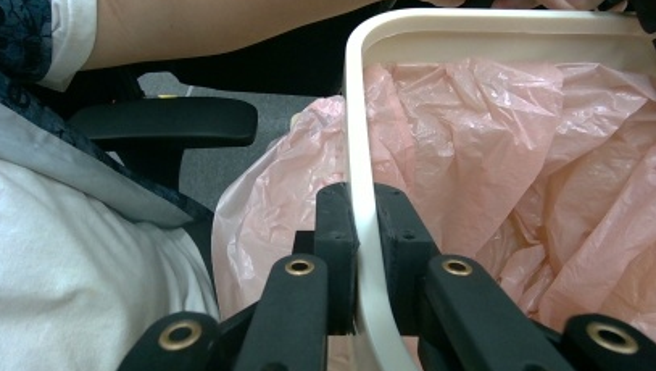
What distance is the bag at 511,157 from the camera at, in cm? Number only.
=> 16.7
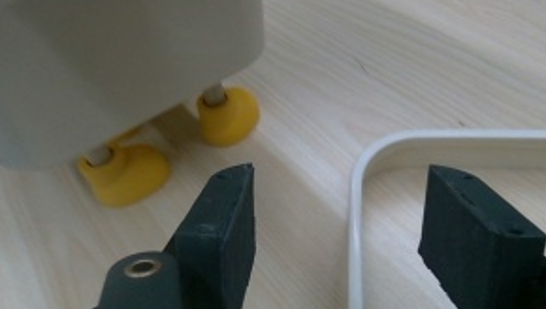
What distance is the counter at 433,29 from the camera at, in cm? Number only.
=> 33.7
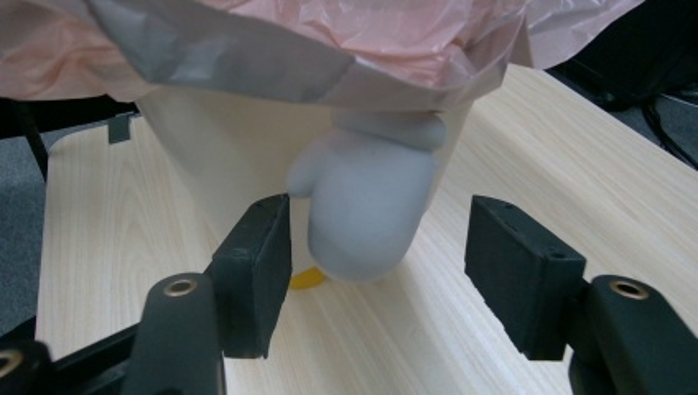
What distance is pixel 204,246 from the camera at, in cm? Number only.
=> 29.7
